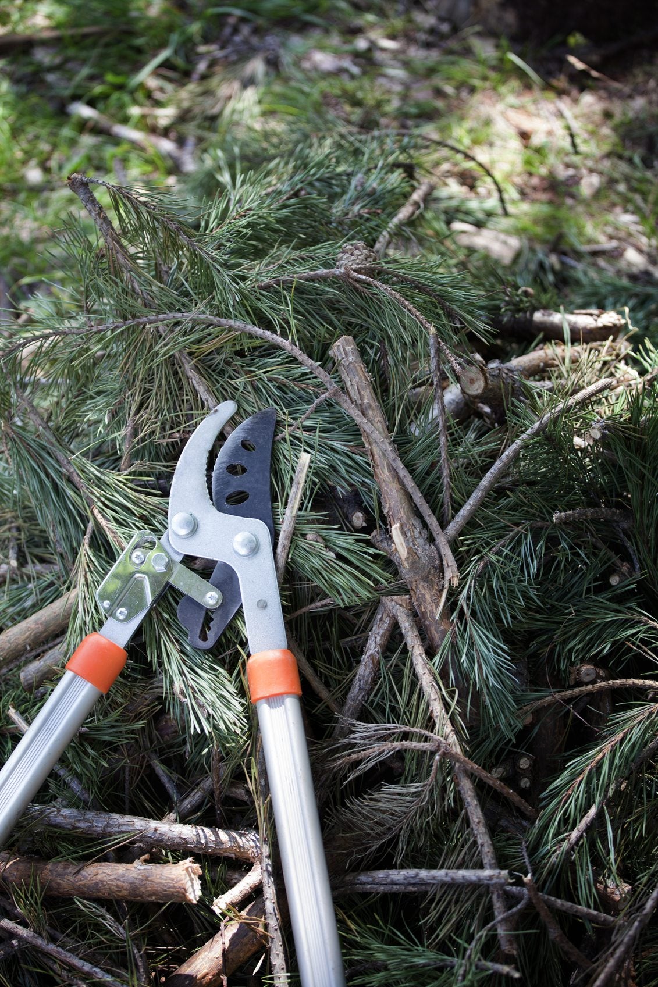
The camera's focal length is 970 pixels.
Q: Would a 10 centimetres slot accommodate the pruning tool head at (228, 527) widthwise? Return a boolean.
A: true
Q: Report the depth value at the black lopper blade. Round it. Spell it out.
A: seventy-four centimetres
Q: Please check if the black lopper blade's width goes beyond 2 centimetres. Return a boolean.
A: true
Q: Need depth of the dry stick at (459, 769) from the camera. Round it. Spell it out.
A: sixty-four centimetres
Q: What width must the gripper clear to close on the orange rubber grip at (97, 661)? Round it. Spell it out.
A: four centimetres
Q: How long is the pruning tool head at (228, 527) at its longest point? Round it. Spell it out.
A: eighteen centimetres
